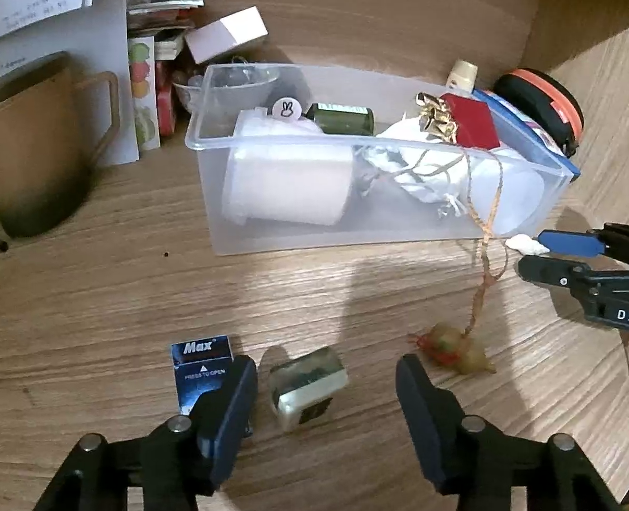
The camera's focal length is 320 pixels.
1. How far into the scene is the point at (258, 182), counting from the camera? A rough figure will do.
The camera is 147 mm from the point at (258, 182).
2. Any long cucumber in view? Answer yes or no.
no
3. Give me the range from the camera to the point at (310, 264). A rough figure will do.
Estimated at 183 mm.
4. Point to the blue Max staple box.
(200, 371)
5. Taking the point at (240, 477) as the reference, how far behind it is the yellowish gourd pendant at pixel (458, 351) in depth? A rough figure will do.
Looks like 37 mm.
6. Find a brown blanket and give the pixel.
This photo doesn't show any brown blanket.
